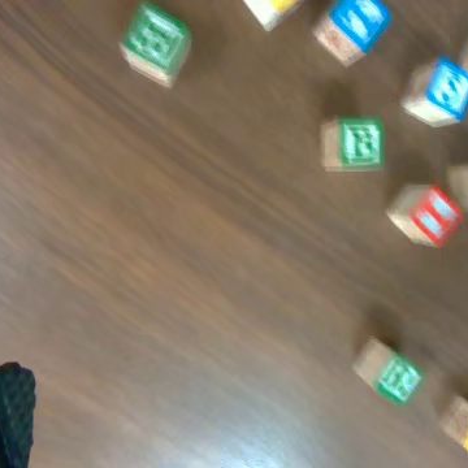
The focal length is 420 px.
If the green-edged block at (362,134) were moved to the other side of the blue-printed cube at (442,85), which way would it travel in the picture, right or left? right
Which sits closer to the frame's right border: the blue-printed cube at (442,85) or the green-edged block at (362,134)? the blue-printed cube
